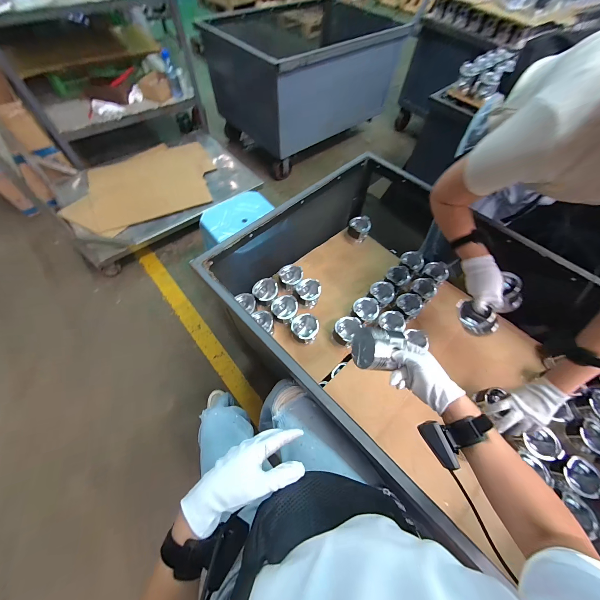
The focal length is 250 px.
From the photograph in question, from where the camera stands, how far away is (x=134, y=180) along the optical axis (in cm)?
148.1

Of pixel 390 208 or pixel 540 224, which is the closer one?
pixel 540 224

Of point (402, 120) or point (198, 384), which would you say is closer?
point (198, 384)

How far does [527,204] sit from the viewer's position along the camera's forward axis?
0.73m

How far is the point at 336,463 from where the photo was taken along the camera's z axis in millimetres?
518

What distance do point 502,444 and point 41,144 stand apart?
2208 mm

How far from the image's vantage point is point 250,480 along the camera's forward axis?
333mm

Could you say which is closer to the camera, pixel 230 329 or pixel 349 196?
pixel 349 196

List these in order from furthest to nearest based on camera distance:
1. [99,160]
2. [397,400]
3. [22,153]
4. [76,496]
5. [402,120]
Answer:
[402,120] → [99,160] → [22,153] → [76,496] → [397,400]

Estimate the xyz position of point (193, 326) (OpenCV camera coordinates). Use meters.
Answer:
(-0.524, 0.131, 1.248)

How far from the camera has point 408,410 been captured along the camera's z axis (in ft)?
2.43

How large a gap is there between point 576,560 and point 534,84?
820 millimetres

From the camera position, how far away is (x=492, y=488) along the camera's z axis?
0.36 m

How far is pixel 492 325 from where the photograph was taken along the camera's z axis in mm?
653

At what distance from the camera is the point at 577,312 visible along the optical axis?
2.210ft

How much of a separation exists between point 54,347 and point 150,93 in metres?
1.58

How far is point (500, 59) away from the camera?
1057 mm

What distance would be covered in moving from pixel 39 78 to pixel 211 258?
2094 mm

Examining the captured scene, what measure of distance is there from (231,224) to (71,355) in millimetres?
1007

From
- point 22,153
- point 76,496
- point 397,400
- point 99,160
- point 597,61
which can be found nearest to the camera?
point 597,61

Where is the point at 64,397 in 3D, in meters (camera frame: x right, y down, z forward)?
(-1.048, 0.433, 1.129)

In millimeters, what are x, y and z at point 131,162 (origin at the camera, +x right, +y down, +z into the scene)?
(-1009, -820, 1515)

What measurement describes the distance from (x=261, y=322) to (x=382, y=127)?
2.23 metres
